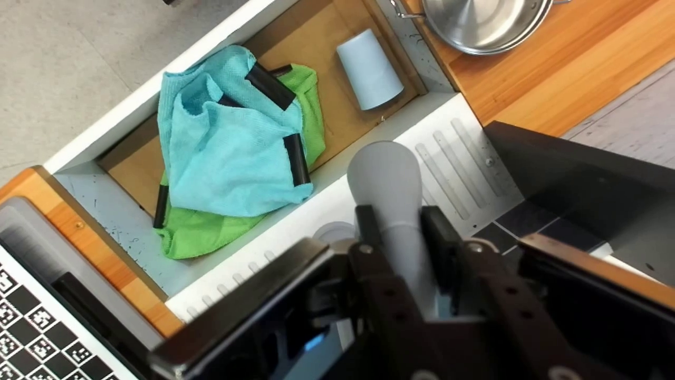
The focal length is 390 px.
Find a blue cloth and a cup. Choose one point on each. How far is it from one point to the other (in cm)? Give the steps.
Blue cloth: at (232, 158), depth ≈ 36.8 cm
Cup: at (370, 69), depth ≈ 36.3 cm
Offset in the image plane ≈ 15.6 cm
Depth offset = 36.8 − 36.3 = 0.5 cm
Total distance = √(offset in the image plane² + depth offset²) = √(15.6² + 0.5²) = 15.6 cm
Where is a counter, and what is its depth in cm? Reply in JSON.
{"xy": [591, 79], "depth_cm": 31.6}
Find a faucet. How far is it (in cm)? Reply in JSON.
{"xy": [387, 176], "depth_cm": 17.8}
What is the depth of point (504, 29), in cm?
29.1
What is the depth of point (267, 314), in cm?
10.9
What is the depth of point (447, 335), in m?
0.091
